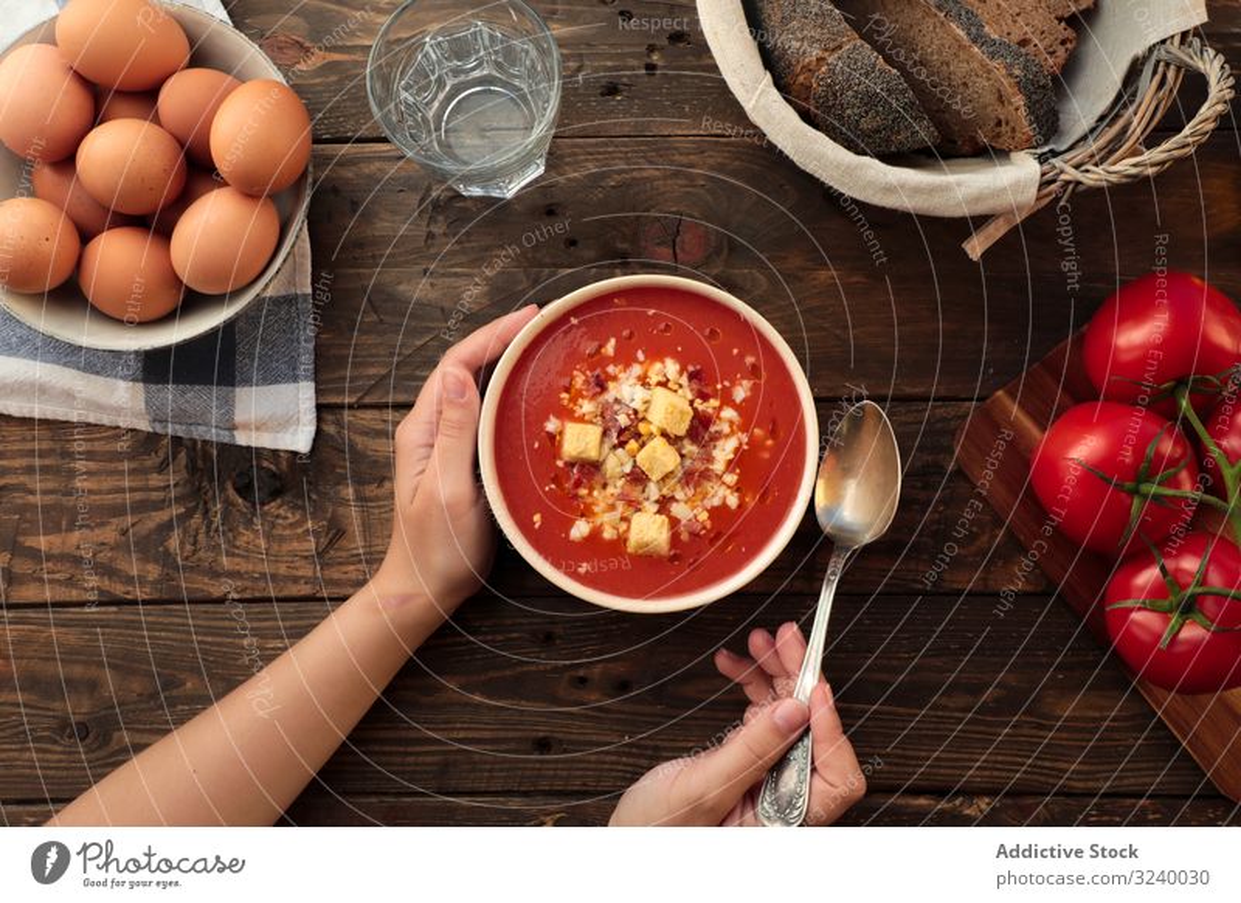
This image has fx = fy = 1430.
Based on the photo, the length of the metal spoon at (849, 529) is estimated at 208 mm.
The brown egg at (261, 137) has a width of 44 mm.
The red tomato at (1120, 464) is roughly 75 mm across.
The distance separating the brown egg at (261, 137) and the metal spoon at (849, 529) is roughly 328 mm.
